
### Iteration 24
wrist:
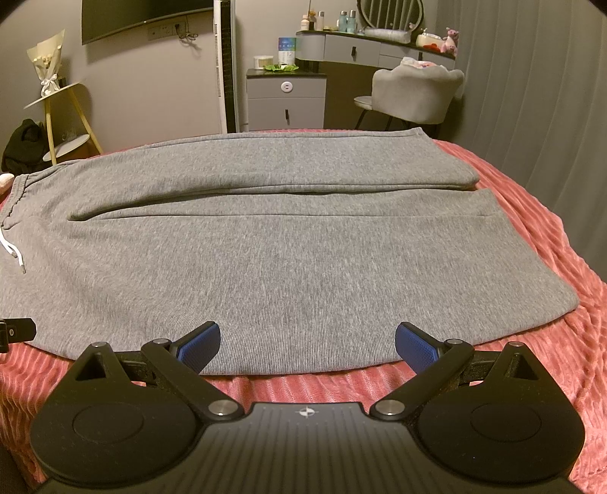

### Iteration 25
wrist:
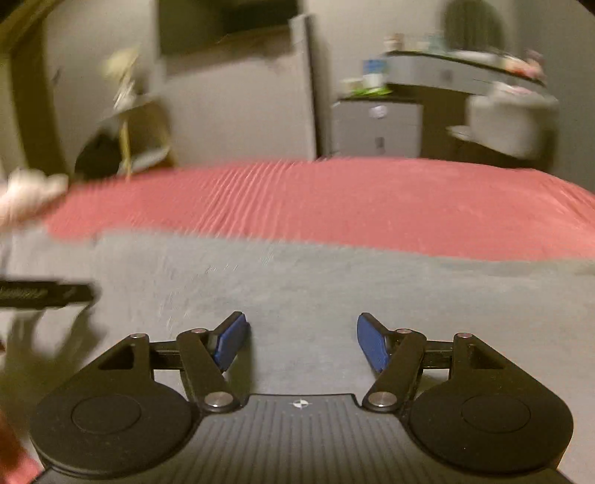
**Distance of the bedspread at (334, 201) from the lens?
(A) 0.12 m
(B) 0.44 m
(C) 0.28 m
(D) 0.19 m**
C

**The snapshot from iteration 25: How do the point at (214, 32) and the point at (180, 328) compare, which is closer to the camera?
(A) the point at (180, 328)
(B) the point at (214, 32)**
A

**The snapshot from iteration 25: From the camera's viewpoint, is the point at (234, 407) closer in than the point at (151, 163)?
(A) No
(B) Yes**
B

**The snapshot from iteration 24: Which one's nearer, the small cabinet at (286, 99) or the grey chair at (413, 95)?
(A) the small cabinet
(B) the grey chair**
B

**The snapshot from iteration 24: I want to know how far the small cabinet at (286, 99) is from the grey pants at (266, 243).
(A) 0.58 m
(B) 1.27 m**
B

